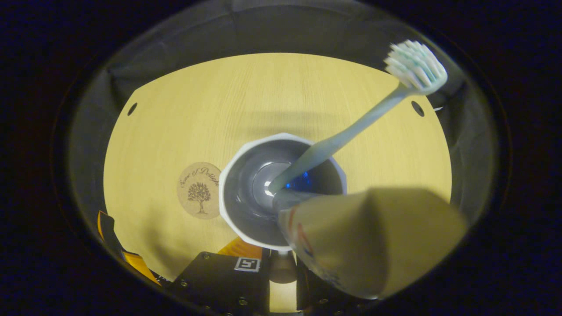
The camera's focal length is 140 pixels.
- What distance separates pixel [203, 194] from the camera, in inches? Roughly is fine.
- Around 7 in.
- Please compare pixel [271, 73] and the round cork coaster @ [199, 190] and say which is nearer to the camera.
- The round cork coaster @ [199, 190].
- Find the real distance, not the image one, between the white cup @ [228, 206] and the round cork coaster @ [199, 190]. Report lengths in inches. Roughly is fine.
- Estimated: 5 in.
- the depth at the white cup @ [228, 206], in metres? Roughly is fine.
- Looks like 0.08 m.
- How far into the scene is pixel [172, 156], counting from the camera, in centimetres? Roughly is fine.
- About 19 cm from the camera.
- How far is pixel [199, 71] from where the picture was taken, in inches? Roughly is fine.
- That's 9 in.
